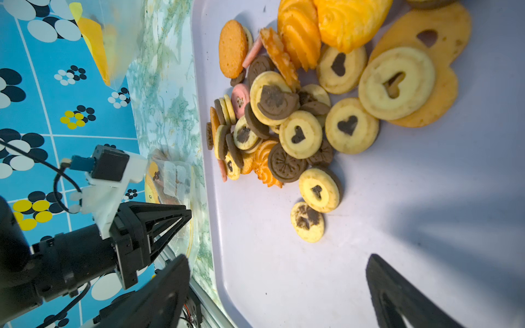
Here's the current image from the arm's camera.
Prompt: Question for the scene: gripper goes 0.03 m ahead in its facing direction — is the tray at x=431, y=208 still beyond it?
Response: No.

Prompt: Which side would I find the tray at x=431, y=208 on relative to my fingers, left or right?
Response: Confirmed: right.

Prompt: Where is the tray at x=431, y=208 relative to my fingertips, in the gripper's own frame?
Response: The gripper should go 0.082 m to the right, 0.024 m up and 0.013 m forward.

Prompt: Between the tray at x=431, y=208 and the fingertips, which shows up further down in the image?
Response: The fingertips are further down in the image.

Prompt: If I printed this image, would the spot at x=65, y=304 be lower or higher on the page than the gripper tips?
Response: In the image, the spot at x=65, y=304 appears lower than the gripper tips.

